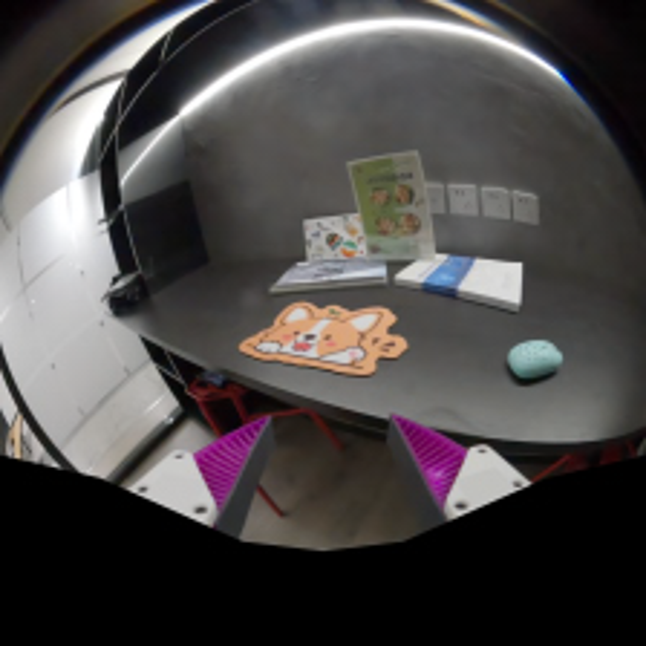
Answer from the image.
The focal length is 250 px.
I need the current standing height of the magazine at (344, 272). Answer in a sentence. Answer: The magazine at (344, 272) stands 25 mm high.
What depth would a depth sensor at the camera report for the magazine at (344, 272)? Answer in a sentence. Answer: In camera coordinates, the magazine at (344, 272) has a depth of 676 mm.
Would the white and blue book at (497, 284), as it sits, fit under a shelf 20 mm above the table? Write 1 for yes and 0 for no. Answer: 0
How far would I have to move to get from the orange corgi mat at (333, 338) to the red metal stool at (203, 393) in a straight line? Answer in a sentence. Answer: A string stretched from the orange corgi mat at (333, 338) to the red metal stool at (203, 393) would measure 563 mm.
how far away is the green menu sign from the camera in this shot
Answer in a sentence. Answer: In this image, the depth of the green menu sign is roughly 612 mm.
